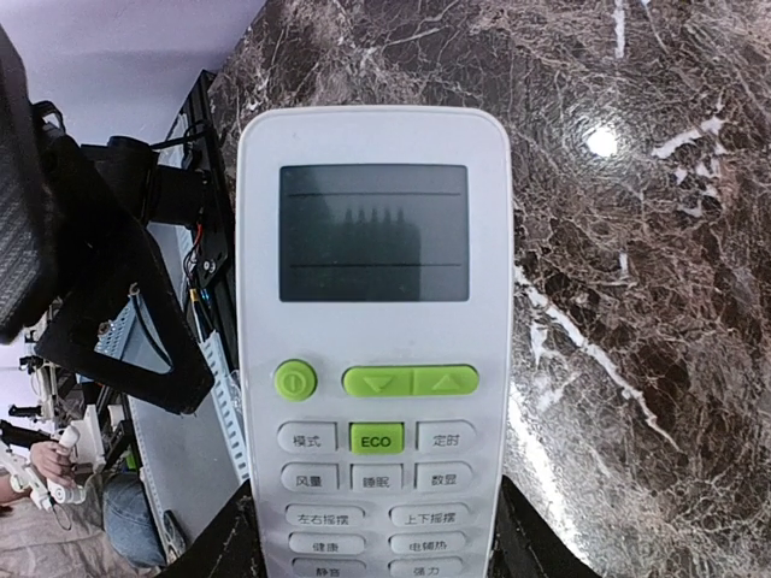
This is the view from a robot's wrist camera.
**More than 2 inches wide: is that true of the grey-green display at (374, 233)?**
No.

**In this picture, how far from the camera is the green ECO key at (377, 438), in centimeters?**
7.7 centimeters.

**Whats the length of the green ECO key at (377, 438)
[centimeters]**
1.1 centimeters.

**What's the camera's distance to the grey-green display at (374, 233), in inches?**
3.0 inches.

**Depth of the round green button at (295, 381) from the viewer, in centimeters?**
7.6 centimeters.

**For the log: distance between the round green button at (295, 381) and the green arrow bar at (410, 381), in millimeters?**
22 millimeters.

